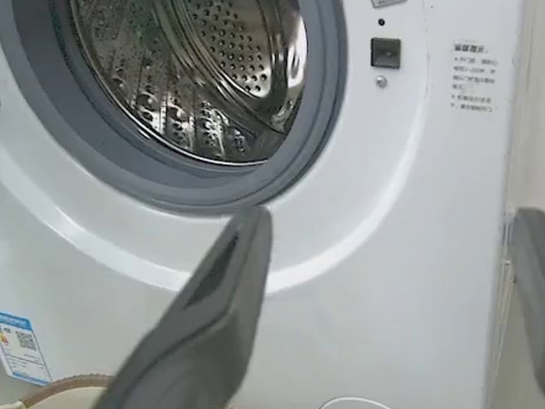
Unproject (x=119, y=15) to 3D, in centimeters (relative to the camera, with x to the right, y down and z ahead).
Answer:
(-16.8, -21.2, 70.6)

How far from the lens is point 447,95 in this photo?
402 millimetres

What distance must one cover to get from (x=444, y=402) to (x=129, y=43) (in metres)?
0.524

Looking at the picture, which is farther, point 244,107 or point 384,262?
point 244,107

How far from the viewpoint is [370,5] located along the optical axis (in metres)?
0.419

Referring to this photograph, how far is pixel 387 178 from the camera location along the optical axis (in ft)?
1.547

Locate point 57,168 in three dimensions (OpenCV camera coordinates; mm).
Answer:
(-210, -36, 641)

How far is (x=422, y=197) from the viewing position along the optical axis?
0.447 m

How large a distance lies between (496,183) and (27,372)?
0.653 meters

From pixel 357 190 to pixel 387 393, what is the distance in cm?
20.6

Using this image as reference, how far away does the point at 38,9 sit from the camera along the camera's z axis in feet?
1.975

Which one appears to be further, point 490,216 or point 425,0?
point 490,216

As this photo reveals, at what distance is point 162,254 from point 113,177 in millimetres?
89

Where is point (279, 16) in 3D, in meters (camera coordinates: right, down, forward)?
(0.011, -0.256, 0.823)

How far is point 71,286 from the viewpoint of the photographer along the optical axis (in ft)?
2.264

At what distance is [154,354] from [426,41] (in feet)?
1.164

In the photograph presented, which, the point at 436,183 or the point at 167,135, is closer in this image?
the point at 436,183

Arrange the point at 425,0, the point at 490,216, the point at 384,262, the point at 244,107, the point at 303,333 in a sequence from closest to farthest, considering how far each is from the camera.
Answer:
the point at 425,0
the point at 490,216
the point at 384,262
the point at 303,333
the point at 244,107

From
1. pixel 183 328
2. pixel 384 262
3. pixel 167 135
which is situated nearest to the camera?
pixel 183 328

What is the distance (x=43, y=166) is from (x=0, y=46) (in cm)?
12.0

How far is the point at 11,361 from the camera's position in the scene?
32.39 inches

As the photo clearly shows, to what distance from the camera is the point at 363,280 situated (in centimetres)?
51.0

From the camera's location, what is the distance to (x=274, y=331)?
0.583 metres
